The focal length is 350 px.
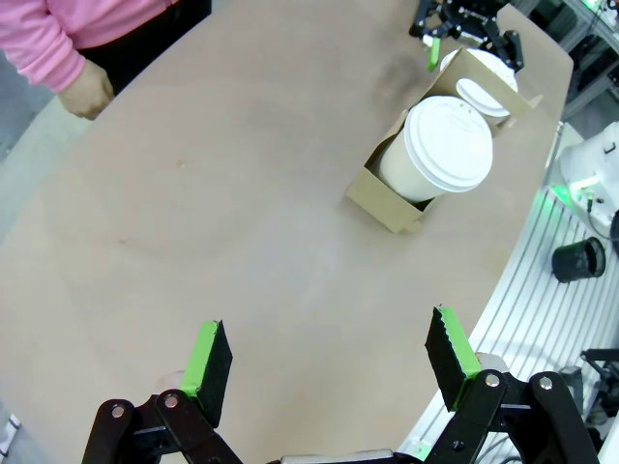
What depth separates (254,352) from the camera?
1.307 feet

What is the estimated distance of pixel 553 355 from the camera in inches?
22.76

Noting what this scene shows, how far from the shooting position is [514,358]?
572mm

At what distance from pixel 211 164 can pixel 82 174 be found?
0.194 metres

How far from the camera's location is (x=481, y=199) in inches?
18.56

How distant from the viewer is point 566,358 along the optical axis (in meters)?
0.579

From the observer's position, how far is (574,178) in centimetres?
66.0

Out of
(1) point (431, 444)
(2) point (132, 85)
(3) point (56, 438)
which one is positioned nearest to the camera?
(3) point (56, 438)

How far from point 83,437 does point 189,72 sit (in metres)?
0.546

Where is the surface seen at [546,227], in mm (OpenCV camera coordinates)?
(519, -21, 645)

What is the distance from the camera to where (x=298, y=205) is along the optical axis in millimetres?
442

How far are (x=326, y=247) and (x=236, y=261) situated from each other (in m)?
0.112

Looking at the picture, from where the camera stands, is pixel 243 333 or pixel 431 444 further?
pixel 431 444

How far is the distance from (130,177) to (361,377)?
39.7cm

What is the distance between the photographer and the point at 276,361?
0.399 m

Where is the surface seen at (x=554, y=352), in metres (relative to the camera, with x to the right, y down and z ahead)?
(0.515, 0.242, 0.580)

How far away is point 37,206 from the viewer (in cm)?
40.3

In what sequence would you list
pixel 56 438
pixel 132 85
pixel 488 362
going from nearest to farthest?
pixel 488 362
pixel 56 438
pixel 132 85

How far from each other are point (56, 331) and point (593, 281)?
1044 millimetres

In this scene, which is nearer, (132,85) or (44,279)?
(44,279)

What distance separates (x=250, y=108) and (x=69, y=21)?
327 mm

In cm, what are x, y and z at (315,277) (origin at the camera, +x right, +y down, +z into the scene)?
(0.8, 5.0, 42.4)

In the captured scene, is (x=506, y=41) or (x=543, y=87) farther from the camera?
(x=543, y=87)
